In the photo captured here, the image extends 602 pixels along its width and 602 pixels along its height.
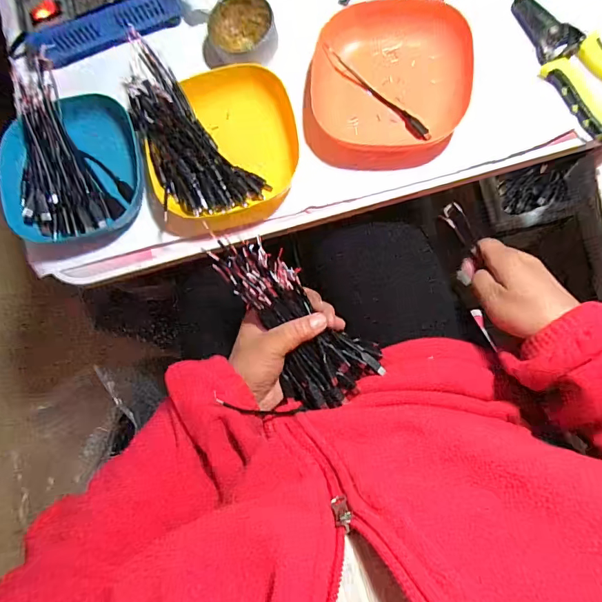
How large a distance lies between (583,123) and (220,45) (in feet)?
1.137

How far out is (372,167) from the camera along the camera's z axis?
406 mm

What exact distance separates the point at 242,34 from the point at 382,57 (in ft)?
0.468

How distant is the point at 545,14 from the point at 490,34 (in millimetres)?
48

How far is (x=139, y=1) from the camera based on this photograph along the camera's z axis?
0.450m

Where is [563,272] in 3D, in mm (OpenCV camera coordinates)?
(404, -39, 631)

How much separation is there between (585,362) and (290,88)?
358 mm

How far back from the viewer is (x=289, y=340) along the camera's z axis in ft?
1.191

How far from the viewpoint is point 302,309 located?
37.4 centimetres

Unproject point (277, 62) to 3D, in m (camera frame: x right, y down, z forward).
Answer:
(-0.022, -0.233, 0.447)

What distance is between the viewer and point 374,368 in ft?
1.260

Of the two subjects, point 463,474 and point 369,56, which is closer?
point 463,474

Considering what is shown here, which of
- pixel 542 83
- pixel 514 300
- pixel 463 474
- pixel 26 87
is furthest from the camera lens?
pixel 26 87

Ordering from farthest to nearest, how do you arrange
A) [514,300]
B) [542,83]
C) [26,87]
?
[26,87], [542,83], [514,300]

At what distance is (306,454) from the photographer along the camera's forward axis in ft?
0.991

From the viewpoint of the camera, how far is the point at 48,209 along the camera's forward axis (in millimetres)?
429

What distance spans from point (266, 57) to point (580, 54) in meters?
0.289

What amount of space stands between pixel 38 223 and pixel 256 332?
0.249 meters

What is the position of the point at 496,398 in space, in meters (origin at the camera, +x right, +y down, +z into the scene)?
(0.179, 0.091, 0.366)

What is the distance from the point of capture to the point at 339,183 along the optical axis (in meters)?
0.407

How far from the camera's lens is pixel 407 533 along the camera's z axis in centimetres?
19.3

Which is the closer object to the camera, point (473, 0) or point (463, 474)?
point (463, 474)

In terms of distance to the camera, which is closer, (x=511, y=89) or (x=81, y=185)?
(x=511, y=89)
